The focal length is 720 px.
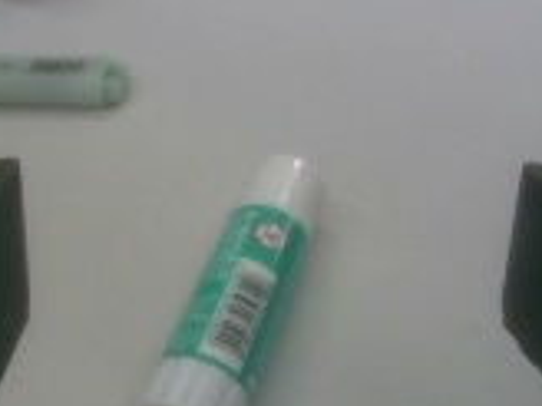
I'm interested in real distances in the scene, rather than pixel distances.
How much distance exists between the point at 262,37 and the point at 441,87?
88mm

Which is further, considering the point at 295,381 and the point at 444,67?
the point at 444,67

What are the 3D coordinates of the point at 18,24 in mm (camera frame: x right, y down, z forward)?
(-131, -92, 355)

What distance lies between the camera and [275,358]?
0.676ft

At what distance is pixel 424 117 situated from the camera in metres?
0.291

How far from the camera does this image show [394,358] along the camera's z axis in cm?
20.6

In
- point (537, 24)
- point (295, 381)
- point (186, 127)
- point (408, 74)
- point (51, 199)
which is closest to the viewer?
point (295, 381)

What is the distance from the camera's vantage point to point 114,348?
208 millimetres

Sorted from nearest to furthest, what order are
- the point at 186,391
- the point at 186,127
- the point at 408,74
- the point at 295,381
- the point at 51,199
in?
1. the point at 186,391
2. the point at 295,381
3. the point at 51,199
4. the point at 186,127
5. the point at 408,74

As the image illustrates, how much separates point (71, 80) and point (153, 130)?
4.2 cm

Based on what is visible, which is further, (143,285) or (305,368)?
(143,285)

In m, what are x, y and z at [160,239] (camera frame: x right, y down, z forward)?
(-0.037, 0.012, 0.240)

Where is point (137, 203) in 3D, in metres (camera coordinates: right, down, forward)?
(-0.048, 0.000, 0.253)

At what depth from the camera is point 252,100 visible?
0.987ft

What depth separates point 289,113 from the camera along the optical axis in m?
0.294

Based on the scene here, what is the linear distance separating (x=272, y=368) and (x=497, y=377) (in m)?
0.060

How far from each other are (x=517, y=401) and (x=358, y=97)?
144 mm

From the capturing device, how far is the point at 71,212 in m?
0.249

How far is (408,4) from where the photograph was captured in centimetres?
36.2

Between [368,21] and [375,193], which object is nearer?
[375,193]

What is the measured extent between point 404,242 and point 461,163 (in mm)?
48

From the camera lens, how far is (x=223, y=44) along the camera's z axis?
336mm

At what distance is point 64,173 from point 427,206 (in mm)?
132
